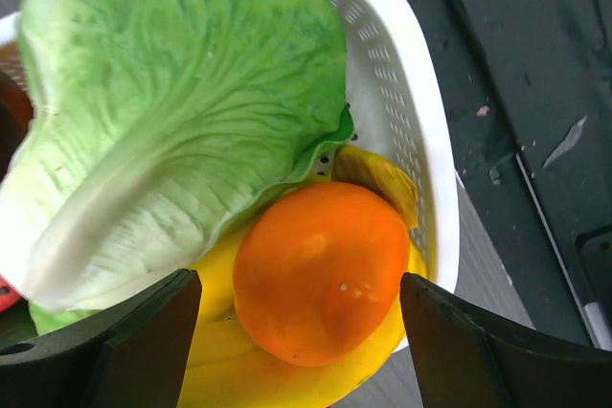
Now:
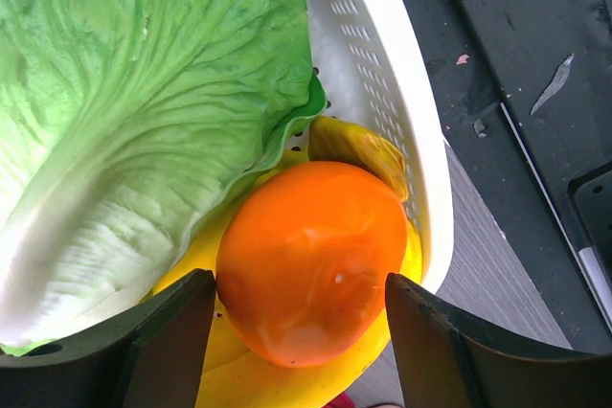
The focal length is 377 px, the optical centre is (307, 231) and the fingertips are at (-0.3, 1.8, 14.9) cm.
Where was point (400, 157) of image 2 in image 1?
[414, 188]
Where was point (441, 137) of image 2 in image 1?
[453, 172]
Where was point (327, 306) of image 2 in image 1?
[331, 309]
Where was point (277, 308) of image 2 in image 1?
[283, 306]
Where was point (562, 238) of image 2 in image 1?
[568, 292]
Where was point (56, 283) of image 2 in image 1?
[99, 258]
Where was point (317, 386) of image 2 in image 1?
[315, 392]
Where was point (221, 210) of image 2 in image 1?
[249, 214]
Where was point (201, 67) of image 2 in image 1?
[251, 89]
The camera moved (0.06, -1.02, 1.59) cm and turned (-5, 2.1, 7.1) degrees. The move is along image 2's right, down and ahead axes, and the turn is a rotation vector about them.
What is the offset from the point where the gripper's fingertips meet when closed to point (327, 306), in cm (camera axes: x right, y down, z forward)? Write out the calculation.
Same point in image 1: (331, 309)
Lens distortion: small
With the camera's turn undone = (331, 309) rotated by (5, -2.1, -7.1) degrees = (324, 273)
Shift in y = 273 - 306 = -33 px
Pixels from centre = 273 - 231 = 42 px
Depth = (focal length * move down - pixels from centre * move ahead) / shift = (377 * (-1.02) - 42 * 1.59) / (-33) = (-384.54 - 66.78) / (-33) = -451.32 / (-33) = 13.7 cm
Right of the camera = (x - centre x) * depth / focal length = (327 - 307) * 13.7 / 377 = 0.7 cm
Down from the camera = (y - centre y) * depth / focal length = (306 - 231) * 13.7 / 377 = 2.7 cm
From the fingertips = (right, down, depth) - fingertips = (0.7, 2.7, 13.7) - (-0.3, 1.8, 14.9) = (1.0, 0.9, -1.2) cm
Between the fingers? yes
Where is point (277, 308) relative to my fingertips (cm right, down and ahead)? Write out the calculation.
Same point in image 1: (283, 306)
Lens distortion: small
With the camera's turn undone = (283, 306) rotated by (5, -2.1, -7.1) degrees = (277, 276)
Shift in y = 276 - 308 = -32 px
Pixels from centre = 276 - 231 = 45 px
Depth = (focal length * move down - pixels from centre * move ahead) / shift = (377 * (-1.02) - 45 * 1.59) / (-32) = (-384.54 - 71.55) / (-32) = -456.09 / (-32) = 14.3 cm
Right of the camera = (x - centre x) * depth / focal length = (277 - 307) * 14.3 / 377 = -1.1 cm
Down from the camera = (y - centre y) * depth / focal length = (308 - 231) * 14.3 / 377 = 2.9 cm
From the fingertips = (right, down, depth) - fingertips = (-1.1, 2.9, 14.3) - (-0.3, 1.8, 14.9) = (-0.8, 1.1, -0.6) cm
Between the fingers? yes
